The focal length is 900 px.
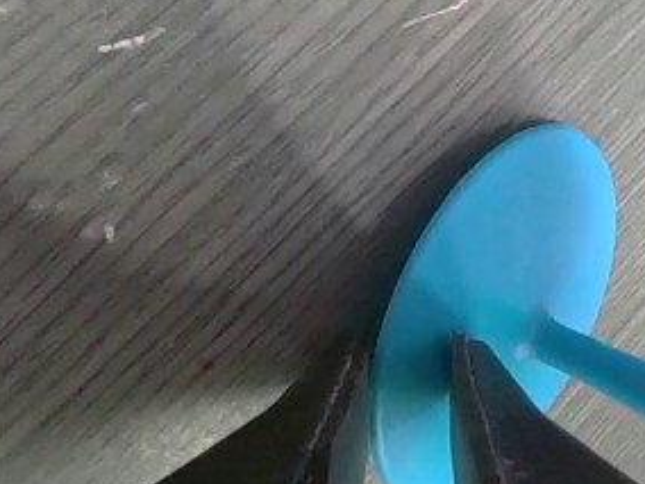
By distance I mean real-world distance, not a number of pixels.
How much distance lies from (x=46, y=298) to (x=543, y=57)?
88 millimetres

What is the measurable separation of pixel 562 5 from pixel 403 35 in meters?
0.034

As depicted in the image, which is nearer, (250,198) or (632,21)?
(250,198)

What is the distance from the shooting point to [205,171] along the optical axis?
0.118 metres

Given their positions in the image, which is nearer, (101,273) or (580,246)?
(101,273)

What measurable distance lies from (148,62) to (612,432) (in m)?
0.170

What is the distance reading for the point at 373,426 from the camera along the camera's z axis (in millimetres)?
153

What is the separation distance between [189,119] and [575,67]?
0.246 ft

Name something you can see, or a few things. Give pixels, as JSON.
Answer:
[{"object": "blue wine glass", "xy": [498, 287]}]

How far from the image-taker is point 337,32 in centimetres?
12.2

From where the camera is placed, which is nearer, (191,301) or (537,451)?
(537,451)

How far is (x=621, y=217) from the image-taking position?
0.185m

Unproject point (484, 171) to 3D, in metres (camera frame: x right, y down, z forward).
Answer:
(0.027, -0.012, 0.147)

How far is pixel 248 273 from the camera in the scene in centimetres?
13.0

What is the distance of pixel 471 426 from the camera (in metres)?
0.111

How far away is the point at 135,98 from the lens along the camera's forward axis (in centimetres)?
10.8

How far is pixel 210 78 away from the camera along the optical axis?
4.45 inches

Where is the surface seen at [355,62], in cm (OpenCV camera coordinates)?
(0.5, -2.5, 12.5)
